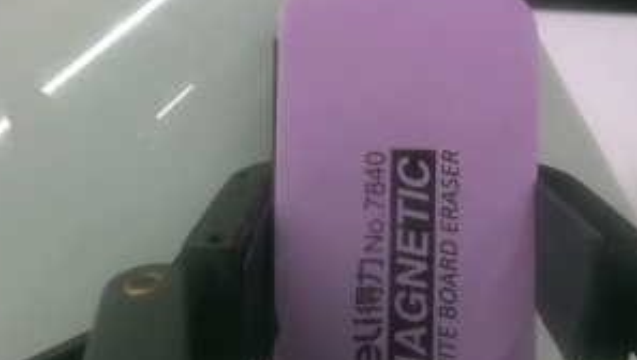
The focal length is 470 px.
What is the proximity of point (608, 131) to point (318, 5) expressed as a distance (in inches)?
13.90

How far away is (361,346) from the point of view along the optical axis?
3.10 inches

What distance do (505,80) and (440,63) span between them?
0.01m

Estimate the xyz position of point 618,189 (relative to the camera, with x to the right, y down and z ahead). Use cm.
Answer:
(21.3, 0.7, 31.4)

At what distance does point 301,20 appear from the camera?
0.270ft

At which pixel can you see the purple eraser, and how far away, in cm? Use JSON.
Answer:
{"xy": [402, 200], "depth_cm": 7.8}

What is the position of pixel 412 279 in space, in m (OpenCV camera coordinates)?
(0.016, 0.017, 0.078)

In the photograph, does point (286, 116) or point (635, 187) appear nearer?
point (286, 116)

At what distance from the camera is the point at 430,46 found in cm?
8.1

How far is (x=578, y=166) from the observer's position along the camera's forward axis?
1.118ft

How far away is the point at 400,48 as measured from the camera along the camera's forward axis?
0.266 feet

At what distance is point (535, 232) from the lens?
8.2 centimetres

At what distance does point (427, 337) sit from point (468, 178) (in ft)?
0.09

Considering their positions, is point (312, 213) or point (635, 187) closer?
point (312, 213)

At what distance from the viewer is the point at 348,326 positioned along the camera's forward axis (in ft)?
0.26

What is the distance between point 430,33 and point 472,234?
37mm

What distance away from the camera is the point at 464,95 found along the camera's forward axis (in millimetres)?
81
